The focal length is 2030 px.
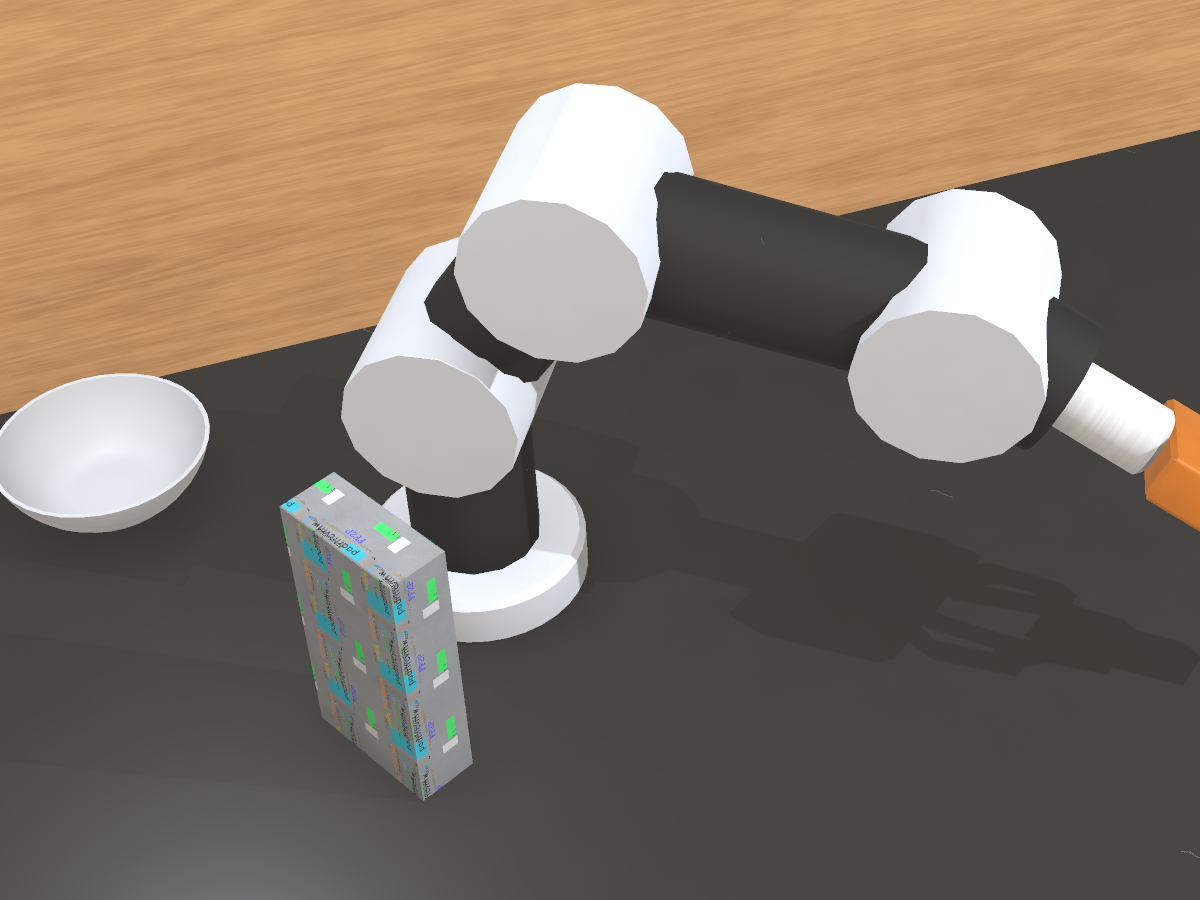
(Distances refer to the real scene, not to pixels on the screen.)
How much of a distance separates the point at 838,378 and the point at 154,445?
0.489 m

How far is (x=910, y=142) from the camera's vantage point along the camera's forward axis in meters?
1.735

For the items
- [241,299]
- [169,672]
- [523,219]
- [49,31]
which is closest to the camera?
[523,219]

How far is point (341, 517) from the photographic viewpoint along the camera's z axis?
3.644 ft

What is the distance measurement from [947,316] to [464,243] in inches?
10.24

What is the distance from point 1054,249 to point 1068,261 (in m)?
0.404

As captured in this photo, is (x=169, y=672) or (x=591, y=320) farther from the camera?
(x=169, y=672)

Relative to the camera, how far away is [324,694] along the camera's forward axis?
1.215 metres

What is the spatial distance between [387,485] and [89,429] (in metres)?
0.219

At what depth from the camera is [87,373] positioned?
5.278 ft

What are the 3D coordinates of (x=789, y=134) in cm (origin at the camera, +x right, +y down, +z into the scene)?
(15.8, -26.3, 168.7)

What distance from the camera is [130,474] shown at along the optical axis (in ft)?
4.622

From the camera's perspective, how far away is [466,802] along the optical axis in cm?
118.4

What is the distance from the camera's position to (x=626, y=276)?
106.7 centimetres

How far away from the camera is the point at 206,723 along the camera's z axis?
4.064 ft

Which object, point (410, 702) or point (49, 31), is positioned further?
point (49, 31)

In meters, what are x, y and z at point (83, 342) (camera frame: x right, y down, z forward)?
(-0.405, -0.084, 1.589)

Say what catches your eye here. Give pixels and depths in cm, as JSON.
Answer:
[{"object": "bowl", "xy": [102, 451], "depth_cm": 142.6}]
